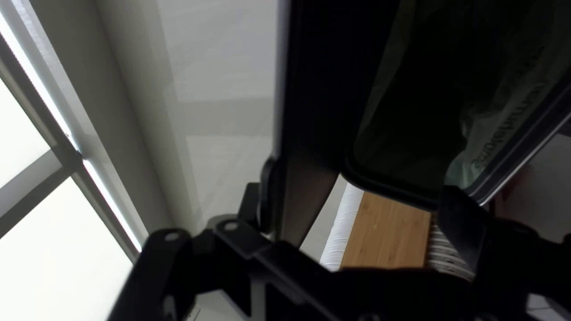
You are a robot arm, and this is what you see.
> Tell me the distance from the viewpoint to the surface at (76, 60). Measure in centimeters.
54.8
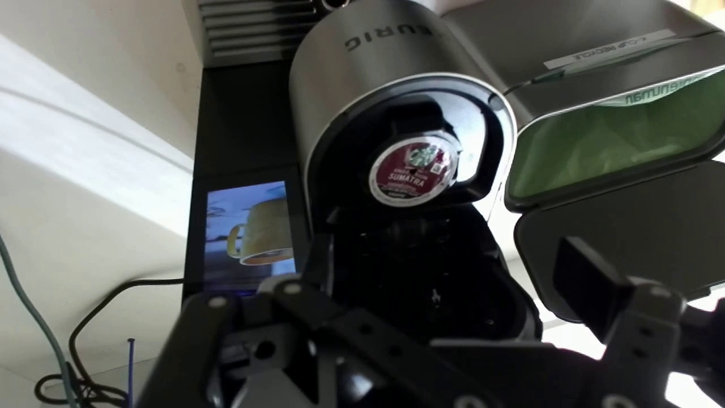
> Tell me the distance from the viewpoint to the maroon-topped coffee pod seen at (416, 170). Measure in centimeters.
22.6
